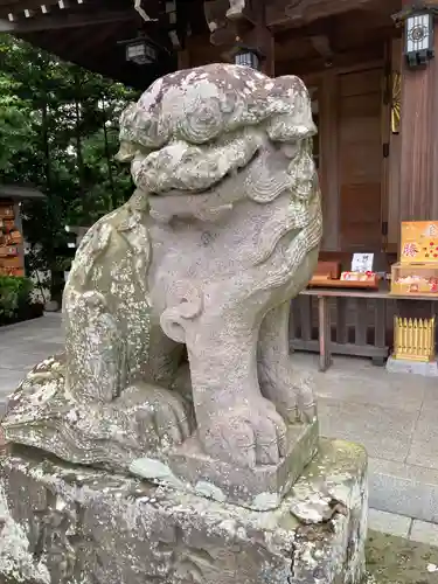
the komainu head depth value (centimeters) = 156
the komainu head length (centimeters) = 38
